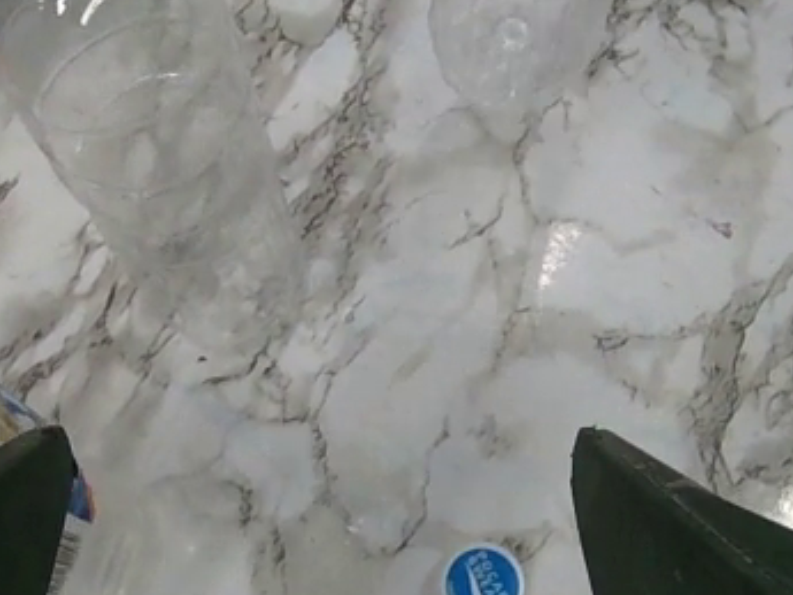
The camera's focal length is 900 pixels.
1. To push the bottle at (106, 28) off the farther of the photo's left and right edges, which side of it do I poke, left or right? Answer in JSON.
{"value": "left"}
2. Were the photo reflected across its horizontal midline, where would the bottle at (106, 28) end up, right or left? Answer in JSON.
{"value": "left"}
